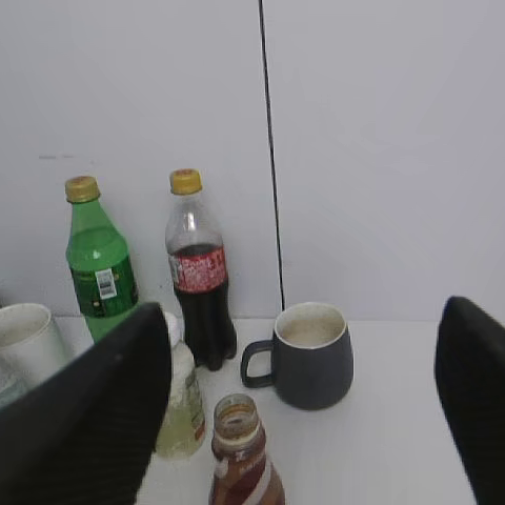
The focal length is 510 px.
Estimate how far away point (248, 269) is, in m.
0.655
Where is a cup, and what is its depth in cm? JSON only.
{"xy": [319, 378], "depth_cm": 51.4}
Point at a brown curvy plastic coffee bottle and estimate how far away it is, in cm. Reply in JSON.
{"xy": [246, 479], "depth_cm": 34.7}
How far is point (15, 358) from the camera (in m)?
0.526
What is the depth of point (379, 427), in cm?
51.4
